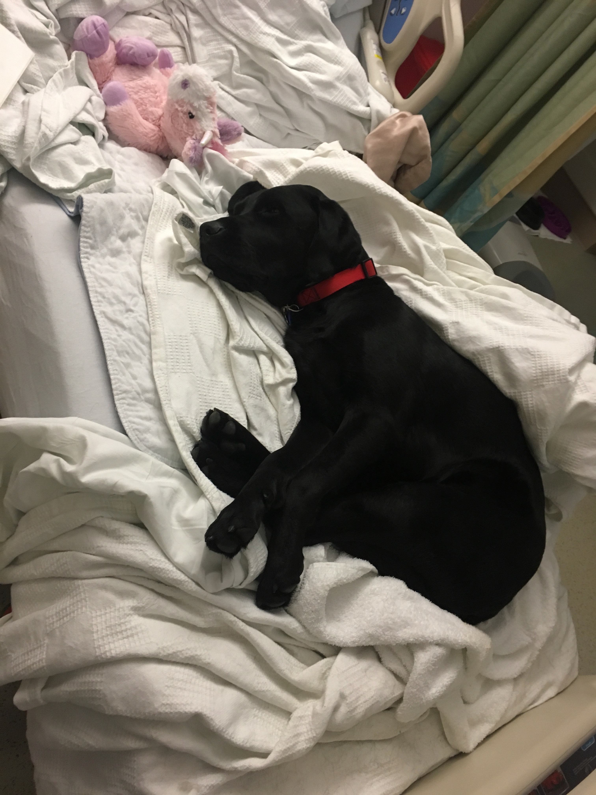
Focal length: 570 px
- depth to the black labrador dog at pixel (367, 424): 79.4 cm
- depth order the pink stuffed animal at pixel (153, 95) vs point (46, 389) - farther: The pink stuffed animal at pixel (153, 95)
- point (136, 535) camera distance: 63.7 cm
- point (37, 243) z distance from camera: 78.9 cm
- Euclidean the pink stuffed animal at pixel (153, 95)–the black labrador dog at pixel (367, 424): 73.3 cm
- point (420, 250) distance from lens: 98.9 cm
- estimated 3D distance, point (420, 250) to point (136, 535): 67.1 cm
